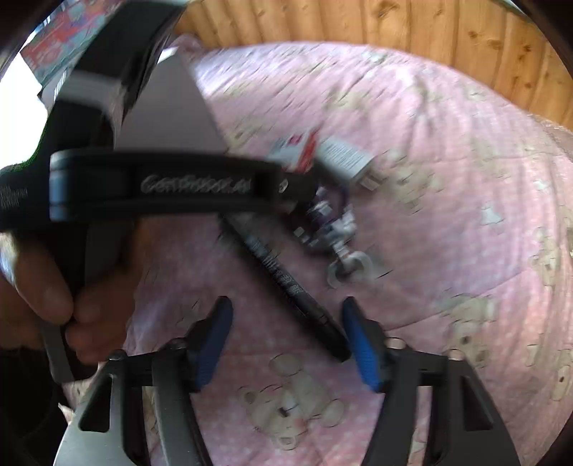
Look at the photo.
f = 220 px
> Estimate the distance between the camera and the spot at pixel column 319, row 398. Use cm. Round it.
I'd say 11 cm.
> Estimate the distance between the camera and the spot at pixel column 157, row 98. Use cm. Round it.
I'd say 13 cm.
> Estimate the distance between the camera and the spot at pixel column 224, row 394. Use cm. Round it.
I'd say 12 cm.
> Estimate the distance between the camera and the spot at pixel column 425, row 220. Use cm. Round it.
I'd say 14 cm.
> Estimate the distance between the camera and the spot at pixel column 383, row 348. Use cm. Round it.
I'd say 7 cm.
